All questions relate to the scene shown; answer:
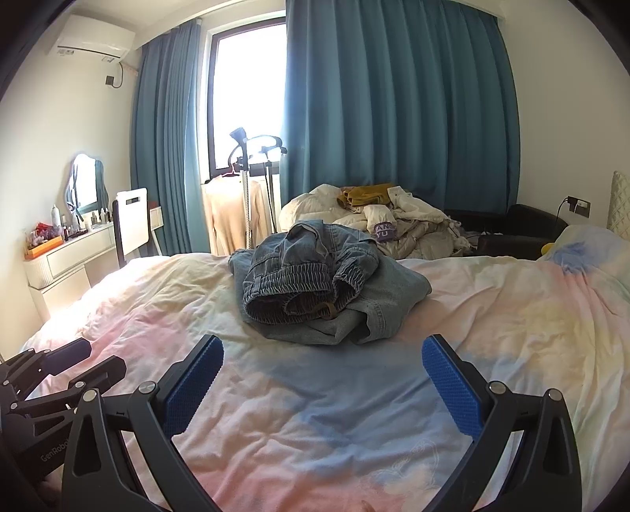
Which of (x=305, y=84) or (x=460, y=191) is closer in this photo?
(x=305, y=84)

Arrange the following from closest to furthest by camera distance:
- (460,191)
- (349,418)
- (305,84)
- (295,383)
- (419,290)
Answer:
(349,418)
(295,383)
(419,290)
(305,84)
(460,191)

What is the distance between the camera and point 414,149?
132.9cm

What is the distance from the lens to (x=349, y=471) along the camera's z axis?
177 millimetres

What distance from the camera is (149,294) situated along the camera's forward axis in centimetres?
47.2

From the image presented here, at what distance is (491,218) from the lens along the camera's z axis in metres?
1.388

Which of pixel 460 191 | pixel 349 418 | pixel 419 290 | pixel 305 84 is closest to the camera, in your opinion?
pixel 349 418

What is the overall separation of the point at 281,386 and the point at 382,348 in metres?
0.165

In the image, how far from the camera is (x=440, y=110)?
3.821 ft

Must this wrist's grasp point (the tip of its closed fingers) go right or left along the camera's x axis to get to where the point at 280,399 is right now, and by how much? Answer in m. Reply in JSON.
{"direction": "left", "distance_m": 0.053}

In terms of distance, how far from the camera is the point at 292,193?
1504mm

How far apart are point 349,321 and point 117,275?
68.8 cm

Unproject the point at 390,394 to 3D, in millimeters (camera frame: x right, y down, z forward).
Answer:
(89, 166, 270)

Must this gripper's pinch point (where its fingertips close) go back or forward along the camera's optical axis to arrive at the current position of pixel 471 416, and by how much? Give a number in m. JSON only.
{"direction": "back", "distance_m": 0.071}

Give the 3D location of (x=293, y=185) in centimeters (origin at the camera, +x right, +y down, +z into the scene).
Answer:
(-17.1, -51.4, 148.5)

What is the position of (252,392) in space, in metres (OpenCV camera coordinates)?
(-0.091, 0.170, 0.284)

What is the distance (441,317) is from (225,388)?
0.383 meters

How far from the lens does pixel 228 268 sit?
59.1cm

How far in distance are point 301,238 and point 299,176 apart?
115.1cm

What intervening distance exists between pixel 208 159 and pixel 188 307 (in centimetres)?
160.5

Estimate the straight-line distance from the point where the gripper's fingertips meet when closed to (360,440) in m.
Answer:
0.185

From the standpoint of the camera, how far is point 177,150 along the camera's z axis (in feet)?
4.590

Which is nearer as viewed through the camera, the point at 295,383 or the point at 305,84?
the point at 295,383

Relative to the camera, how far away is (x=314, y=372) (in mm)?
318

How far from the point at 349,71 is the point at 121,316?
5.540ft

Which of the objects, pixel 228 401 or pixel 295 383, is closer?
pixel 228 401

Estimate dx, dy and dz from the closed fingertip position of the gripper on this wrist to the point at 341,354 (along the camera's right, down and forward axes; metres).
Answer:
(0.031, 0.098, 0.221)
